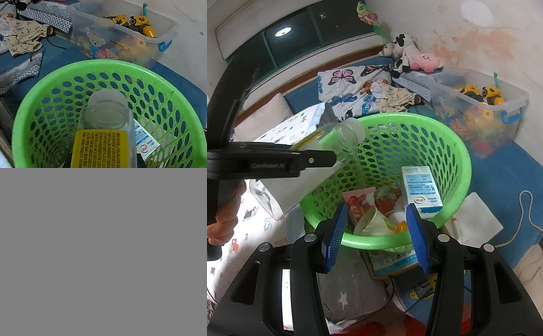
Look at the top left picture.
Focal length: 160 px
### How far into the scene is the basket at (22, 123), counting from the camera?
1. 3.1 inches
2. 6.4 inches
2

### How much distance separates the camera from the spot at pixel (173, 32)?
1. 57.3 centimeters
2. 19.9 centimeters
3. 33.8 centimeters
1

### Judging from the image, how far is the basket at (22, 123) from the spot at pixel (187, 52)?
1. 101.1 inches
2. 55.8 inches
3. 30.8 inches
3

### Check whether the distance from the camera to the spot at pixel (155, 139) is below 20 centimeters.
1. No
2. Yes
1

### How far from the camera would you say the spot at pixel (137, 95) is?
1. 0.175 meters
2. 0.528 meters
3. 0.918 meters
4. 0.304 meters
4

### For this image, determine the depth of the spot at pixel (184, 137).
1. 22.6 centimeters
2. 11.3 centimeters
1

